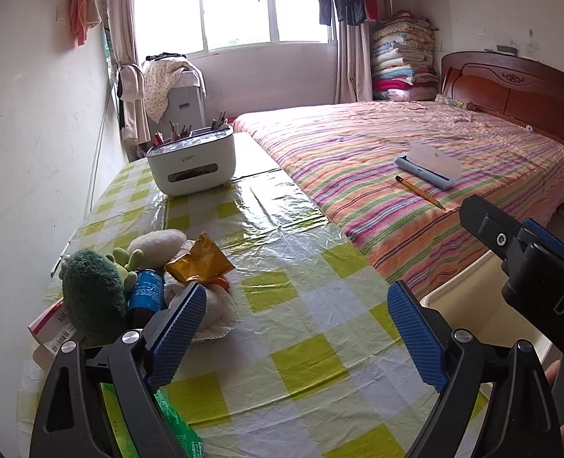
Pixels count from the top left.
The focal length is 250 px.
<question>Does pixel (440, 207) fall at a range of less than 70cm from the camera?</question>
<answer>Yes</answer>
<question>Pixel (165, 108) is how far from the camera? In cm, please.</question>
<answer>171.3</answer>
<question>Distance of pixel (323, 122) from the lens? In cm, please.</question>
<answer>99.5</answer>
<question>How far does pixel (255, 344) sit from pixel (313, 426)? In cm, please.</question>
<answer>10.4</answer>
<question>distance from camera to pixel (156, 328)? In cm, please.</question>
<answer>8.3</answer>
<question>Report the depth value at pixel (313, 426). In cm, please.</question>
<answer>15.7</answer>
